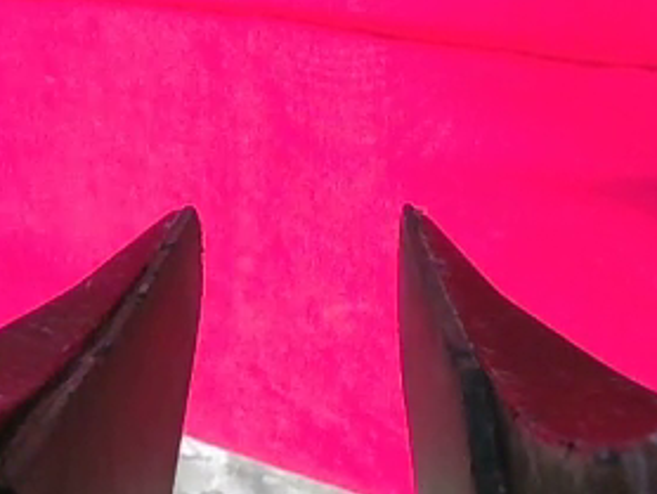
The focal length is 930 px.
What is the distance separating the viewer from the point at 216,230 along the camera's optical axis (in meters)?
0.228

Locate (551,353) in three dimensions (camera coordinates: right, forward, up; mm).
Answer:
(21, 91, -10)

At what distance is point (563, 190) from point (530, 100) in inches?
0.75

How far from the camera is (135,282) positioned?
0.113m

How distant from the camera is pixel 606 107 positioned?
0.566 ft

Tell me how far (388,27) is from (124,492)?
116mm

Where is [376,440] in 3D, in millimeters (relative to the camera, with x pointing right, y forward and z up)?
(12, 229, -45)

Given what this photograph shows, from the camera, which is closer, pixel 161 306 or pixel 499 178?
pixel 161 306

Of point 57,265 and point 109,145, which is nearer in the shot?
point 109,145

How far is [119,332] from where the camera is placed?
3.86 inches

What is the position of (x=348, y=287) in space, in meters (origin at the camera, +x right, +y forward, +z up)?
(0.005, 0.217, -0.009)

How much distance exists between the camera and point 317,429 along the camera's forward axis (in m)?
0.237

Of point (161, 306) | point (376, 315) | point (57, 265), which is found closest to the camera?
point (161, 306)

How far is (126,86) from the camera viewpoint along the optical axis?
0.224m

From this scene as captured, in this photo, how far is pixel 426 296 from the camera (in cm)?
10.9

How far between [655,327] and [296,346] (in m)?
0.085

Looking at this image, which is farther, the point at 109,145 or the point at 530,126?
the point at 109,145

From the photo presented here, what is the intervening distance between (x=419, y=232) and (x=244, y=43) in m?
0.088

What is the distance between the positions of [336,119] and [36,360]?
121 millimetres

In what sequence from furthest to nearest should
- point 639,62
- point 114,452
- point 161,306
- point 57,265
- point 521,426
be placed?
1. point 57,265
2. point 639,62
3. point 161,306
4. point 114,452
5. point 521,426

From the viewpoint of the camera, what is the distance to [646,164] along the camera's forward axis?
0.173m

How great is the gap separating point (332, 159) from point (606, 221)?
60 millimetres

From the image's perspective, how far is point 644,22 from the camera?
164 mm
